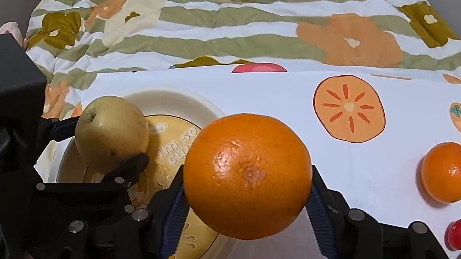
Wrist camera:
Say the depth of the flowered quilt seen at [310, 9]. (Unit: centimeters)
The flowered quilt seen at [310, 9] sits about 58.6 cm away.

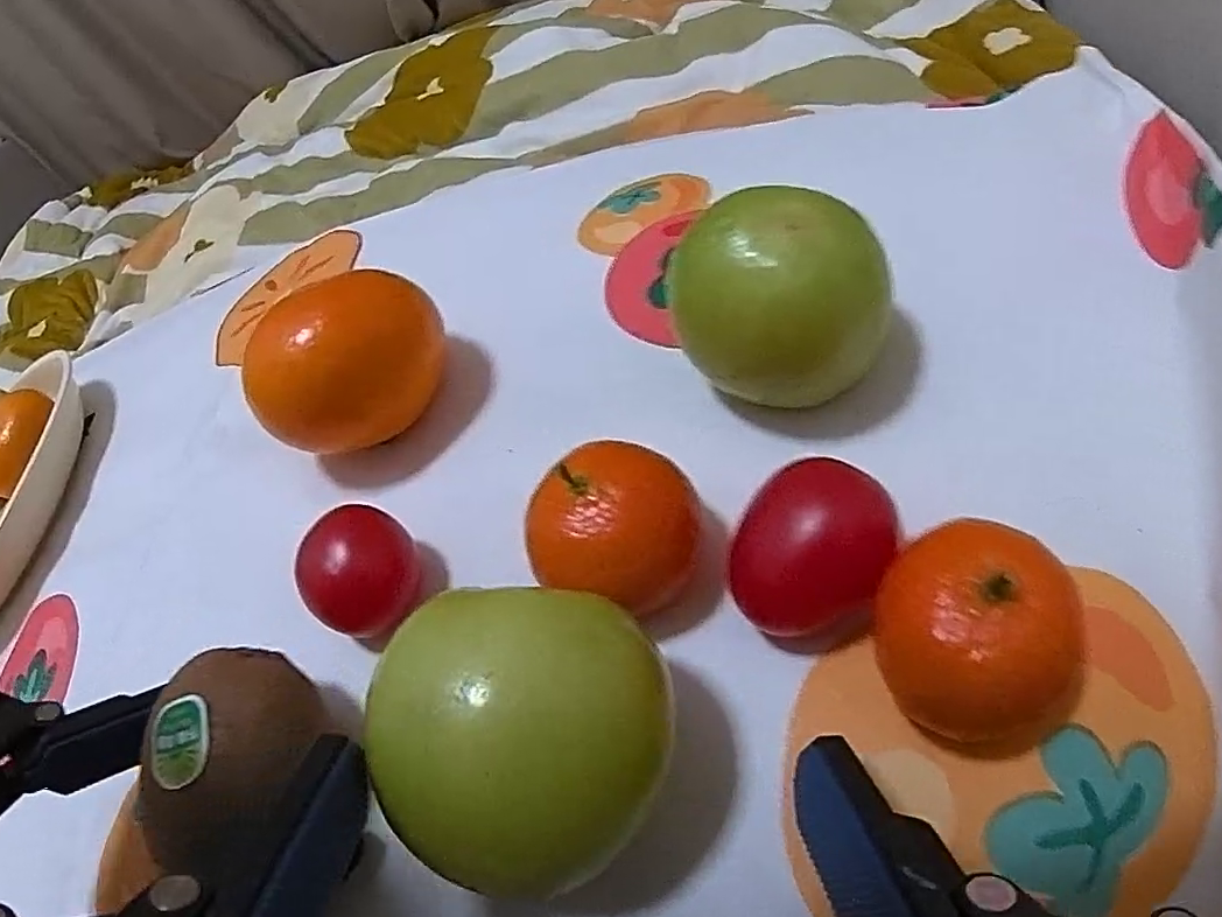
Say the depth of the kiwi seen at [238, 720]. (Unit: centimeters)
The kiwi seen at [238, 720] sits about 13.7 cm away.

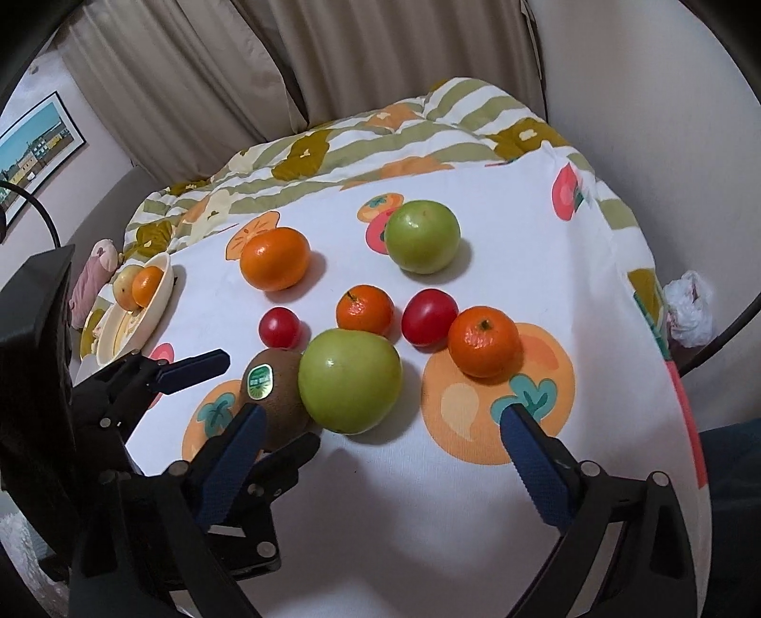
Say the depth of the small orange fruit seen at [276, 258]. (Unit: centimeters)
The small orange fruit seen at [276, 258] sits about 20.9 cm away.

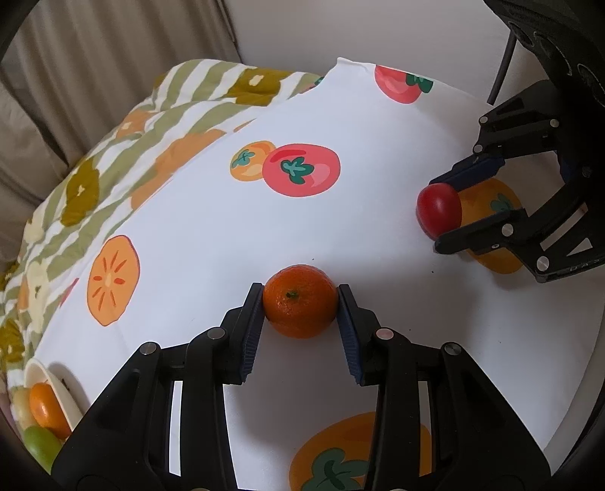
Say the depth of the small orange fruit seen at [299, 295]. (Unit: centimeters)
The small orange fruit seen at [299, 295] sits about 9.7 cm away.

